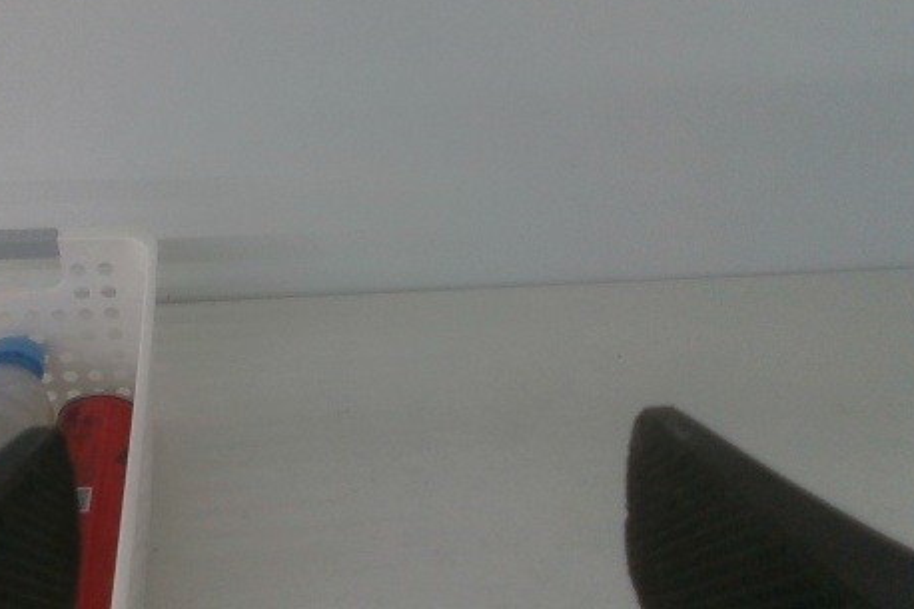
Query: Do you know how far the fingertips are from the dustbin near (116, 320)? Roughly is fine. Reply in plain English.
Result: Measured from the fingertips, the dustbin near (116, 320) is 17 inches away.
